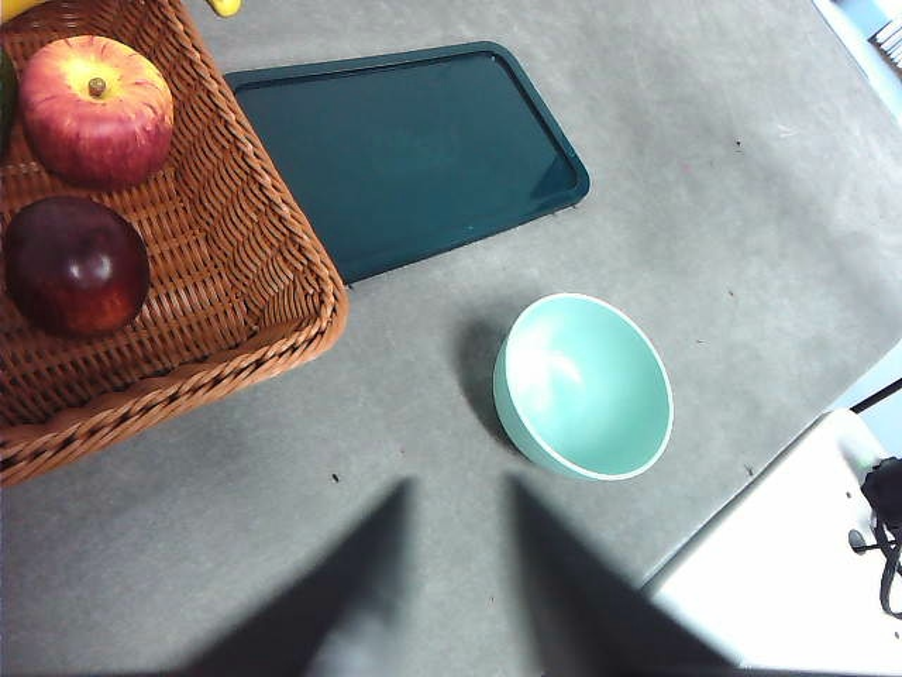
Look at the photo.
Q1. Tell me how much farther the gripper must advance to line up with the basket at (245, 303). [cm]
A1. 24.6

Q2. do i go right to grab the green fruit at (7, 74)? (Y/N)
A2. N

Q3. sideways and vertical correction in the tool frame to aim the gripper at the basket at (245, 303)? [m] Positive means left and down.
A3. (0.125, 0.038)

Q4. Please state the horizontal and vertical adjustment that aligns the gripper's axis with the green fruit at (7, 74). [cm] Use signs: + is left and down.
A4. (22.4, -8.4)

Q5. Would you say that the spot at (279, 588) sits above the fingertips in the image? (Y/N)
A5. N

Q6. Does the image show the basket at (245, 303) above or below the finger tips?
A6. above

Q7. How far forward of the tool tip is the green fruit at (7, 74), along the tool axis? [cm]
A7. 23.5

